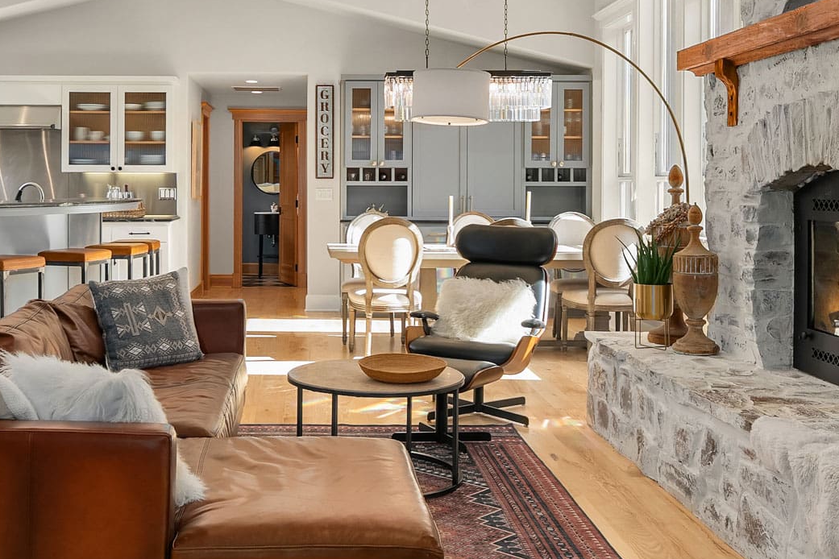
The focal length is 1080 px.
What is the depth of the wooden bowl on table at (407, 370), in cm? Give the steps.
Opposite edges: (359, 365), (446, 365)
True span ≈ 34.3 cm
Span in pixels = 446 - 359 = 87 px
Depth = focal length × true span / span in pixels = 1080 × 34.3 / 87 = 425.8 cm
